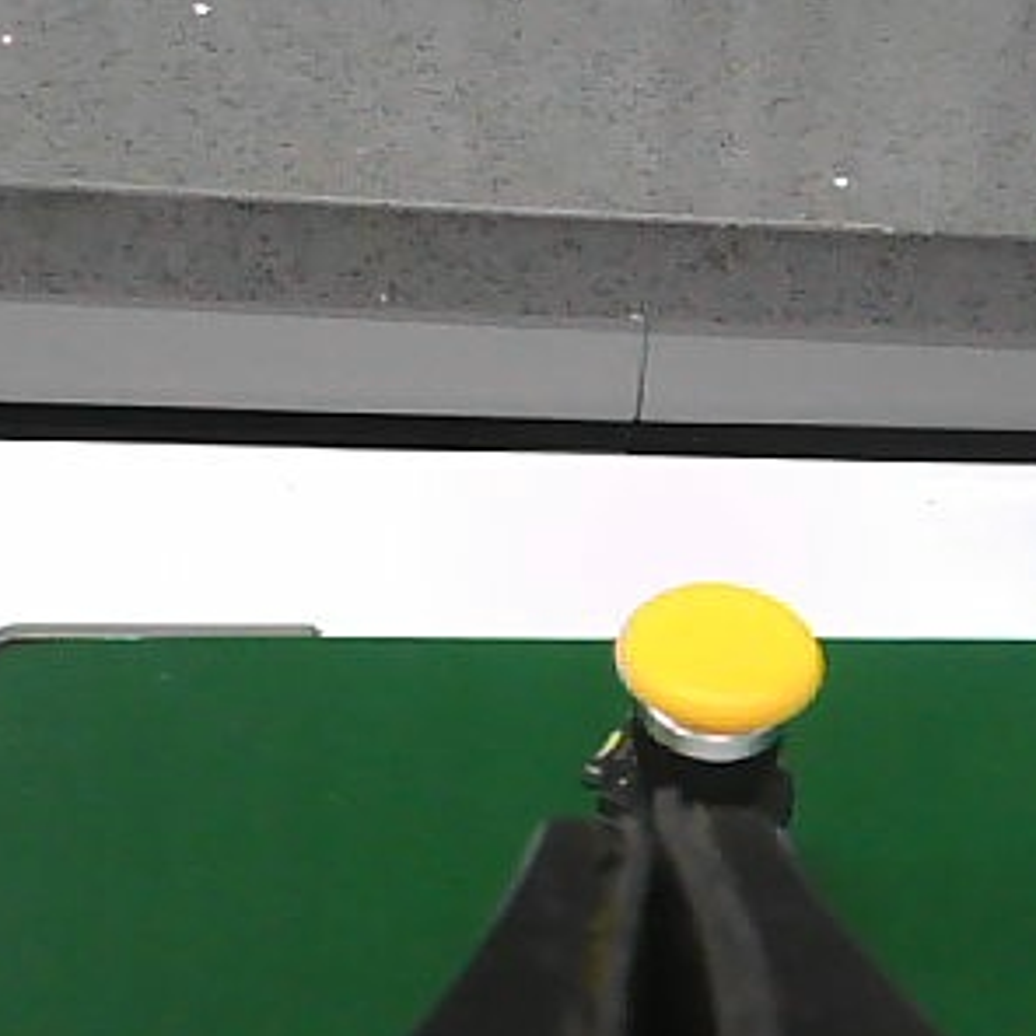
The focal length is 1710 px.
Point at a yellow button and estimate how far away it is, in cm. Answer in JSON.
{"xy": [719, 659], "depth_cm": 31.5}
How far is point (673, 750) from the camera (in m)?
0.33
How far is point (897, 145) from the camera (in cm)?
61.7
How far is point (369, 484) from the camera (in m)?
0.59
